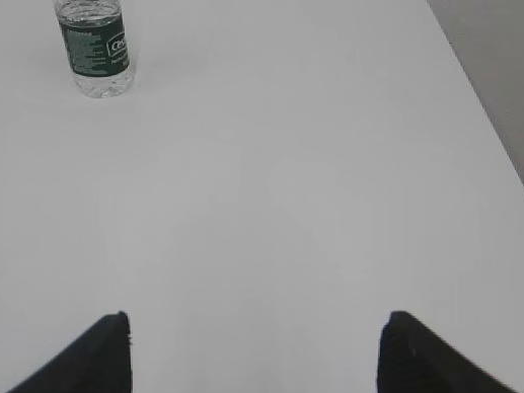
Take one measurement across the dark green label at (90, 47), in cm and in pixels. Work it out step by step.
True size ≈ 5.8 cm
Opposite edges: (66, 50), (126, 44)
Size in pixels = √((126 − 66)² + (50 − 44)²) = 60 px
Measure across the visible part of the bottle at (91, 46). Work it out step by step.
True size ≈ 5.7 cm
Opposite edges: (67, 51), (125, 39)
Size in pixels = √((125 − 67)² + (51 − 39)²) = 59 px
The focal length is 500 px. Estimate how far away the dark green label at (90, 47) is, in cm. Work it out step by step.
Distance = focal length × true size / size in pixels = 500 × 5.8 / 60 = 48.3 cm
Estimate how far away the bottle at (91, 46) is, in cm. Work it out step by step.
Distance = focal length × true size / size in pixels = 500 × 5.7 / 59 = 48.3 cm
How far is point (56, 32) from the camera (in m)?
0.605
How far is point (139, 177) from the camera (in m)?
0.457
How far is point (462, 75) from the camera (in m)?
0.593
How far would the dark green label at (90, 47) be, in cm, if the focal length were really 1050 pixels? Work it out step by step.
Distance = focal length × true size / size in pixels = 1050 × 5.8 / 60 = 101.5 cm
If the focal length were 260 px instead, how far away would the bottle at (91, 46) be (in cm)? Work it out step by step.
Distance = focal length × true size / size in pixels = 260 × 5.7 / 59 = 25.1 cm
